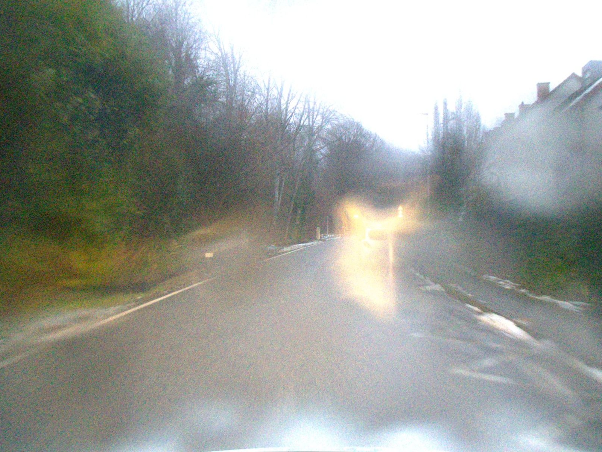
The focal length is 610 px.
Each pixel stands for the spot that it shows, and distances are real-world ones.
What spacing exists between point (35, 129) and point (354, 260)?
13.8m

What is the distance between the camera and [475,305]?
11.9m

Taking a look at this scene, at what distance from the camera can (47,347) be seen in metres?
7.76

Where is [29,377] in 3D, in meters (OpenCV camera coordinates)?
(-2.80, 1.49, 6.28)

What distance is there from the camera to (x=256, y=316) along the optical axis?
1046 cm

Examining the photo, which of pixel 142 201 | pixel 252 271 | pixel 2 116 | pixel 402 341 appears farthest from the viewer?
pixel 252 271

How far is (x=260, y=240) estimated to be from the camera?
45.8 metres

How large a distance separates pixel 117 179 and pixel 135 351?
7903 mm

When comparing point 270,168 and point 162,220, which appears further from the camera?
point 270,168

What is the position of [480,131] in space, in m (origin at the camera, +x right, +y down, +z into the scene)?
(10.25, -5.12, 34.60)

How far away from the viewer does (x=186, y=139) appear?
69.8 ft

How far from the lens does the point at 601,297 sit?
9.37 metres

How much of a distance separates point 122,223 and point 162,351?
10155 mm

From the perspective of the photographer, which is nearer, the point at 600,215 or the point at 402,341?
the point at 402,341

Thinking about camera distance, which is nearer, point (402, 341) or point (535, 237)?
point (402, 341)

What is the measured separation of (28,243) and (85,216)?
5.54ft

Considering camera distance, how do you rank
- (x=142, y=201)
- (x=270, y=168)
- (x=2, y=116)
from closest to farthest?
(x=2, y=116) → (x=142, y=201) → (x=270, y=168)

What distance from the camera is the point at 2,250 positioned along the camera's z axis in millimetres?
10238

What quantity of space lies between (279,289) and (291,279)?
3.30 m

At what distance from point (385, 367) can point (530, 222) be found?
738cm

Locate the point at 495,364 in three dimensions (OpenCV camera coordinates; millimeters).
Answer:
(2213, 1502, 6918)

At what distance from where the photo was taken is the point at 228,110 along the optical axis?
88.4 ft

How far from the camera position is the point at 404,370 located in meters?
6.55
